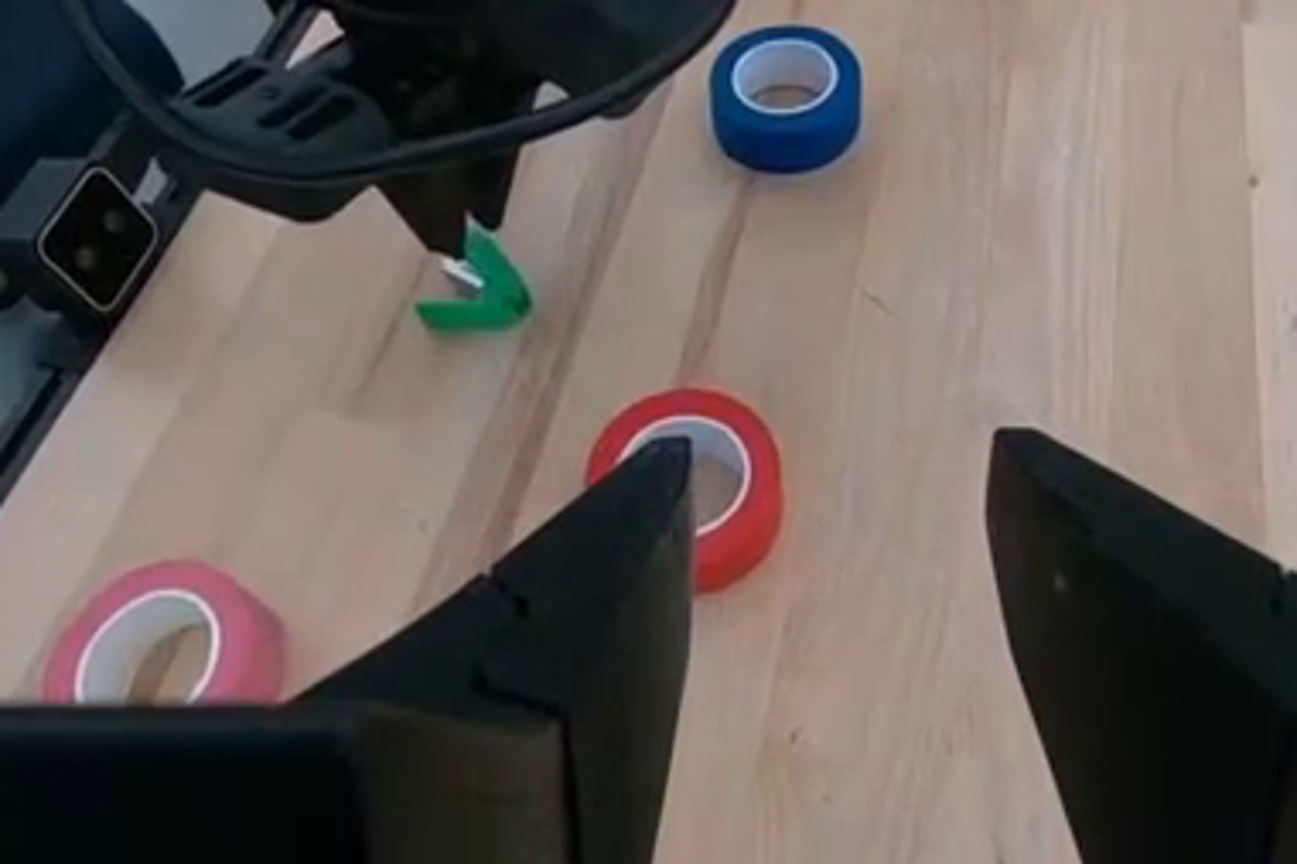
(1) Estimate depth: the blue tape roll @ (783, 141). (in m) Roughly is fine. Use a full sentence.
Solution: From where the picture was taken, the blue tape roll @ (783, 141) is about 0.43 m away.
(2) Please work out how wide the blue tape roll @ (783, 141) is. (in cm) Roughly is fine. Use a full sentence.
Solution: The blue tape roll @ (783, 141) measures 6 cm across.
